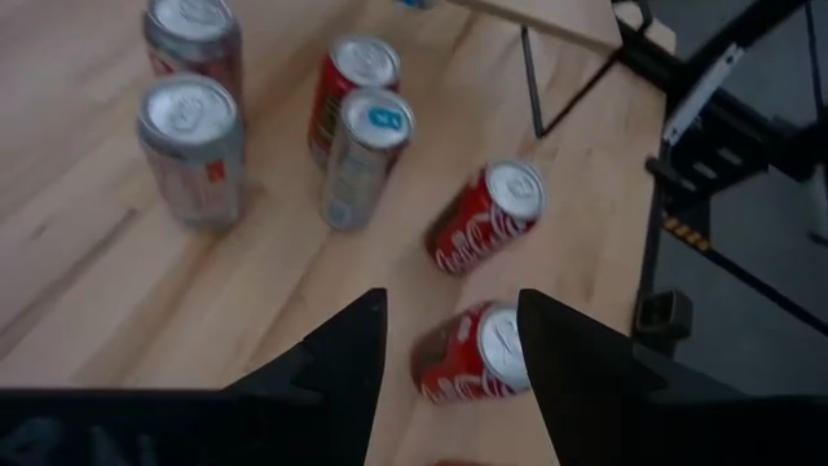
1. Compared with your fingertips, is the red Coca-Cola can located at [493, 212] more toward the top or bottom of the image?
The red Coca-Cola can located at [493, 212] is closer to the top edge than the fingertips.
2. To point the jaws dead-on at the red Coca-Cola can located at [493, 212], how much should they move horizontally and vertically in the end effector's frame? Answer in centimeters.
The gripper should go 4.7 centimeters to the right and 3.6 centimeters down.
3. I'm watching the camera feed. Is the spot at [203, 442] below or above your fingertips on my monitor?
The spot at [203, 442] appears below the fingertips in the image.
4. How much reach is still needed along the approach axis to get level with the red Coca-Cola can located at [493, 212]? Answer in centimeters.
20.7 centimeters or so.
